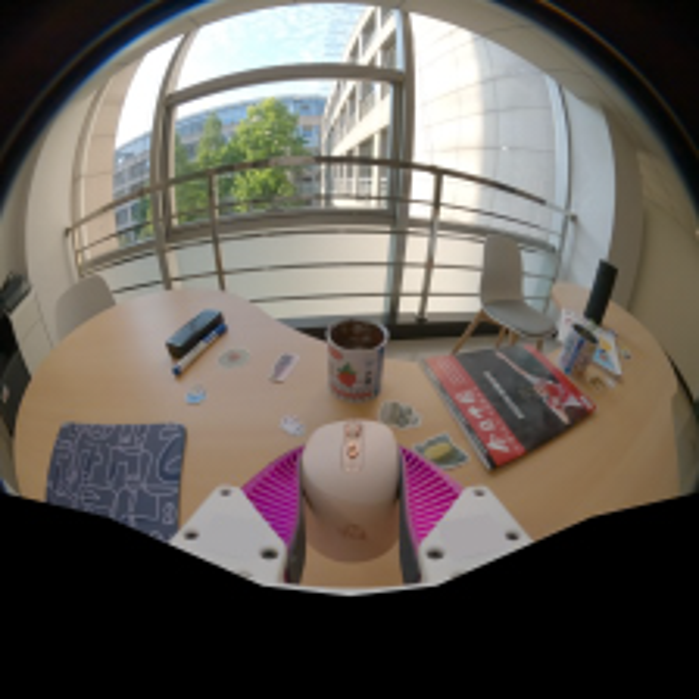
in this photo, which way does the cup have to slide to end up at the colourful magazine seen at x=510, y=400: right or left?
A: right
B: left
A
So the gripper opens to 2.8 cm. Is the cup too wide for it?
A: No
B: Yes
B
